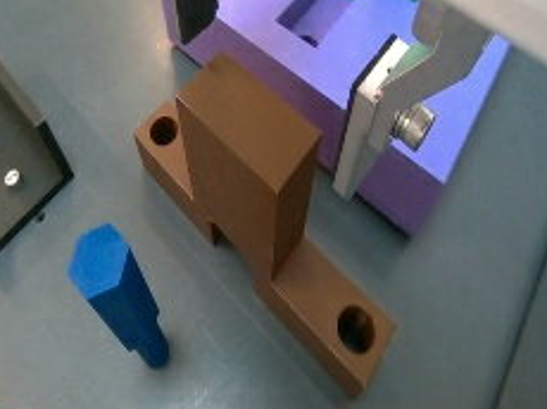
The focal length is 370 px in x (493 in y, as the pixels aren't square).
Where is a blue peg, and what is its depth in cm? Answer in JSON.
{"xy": [120, 291], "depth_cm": 13.3}
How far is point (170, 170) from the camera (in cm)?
23.4
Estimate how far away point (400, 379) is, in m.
0.206
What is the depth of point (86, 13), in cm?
34.9
